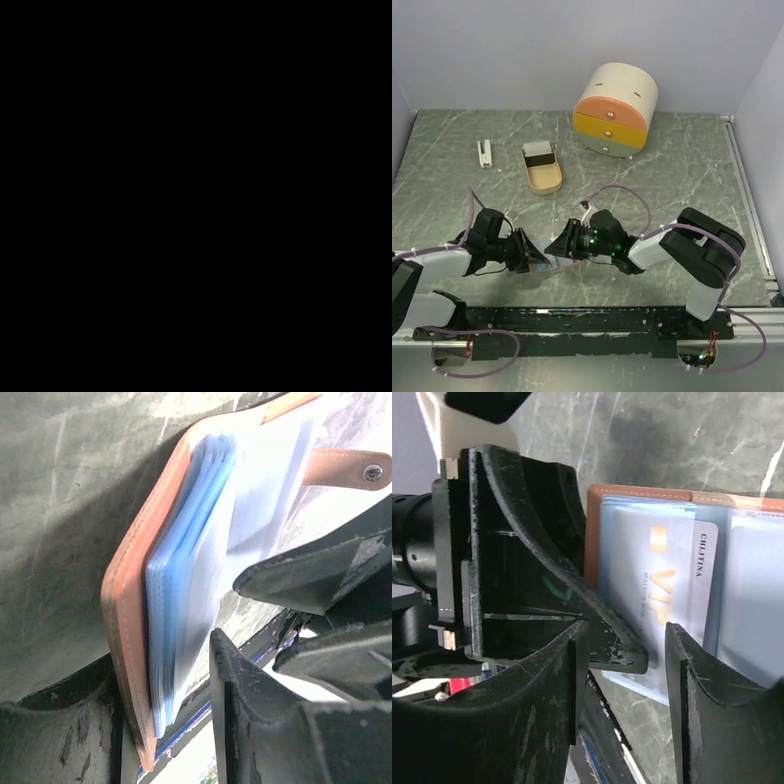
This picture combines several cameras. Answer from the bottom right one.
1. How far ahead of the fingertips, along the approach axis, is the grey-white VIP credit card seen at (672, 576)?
0.9 inches
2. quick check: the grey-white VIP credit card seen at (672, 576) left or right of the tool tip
right
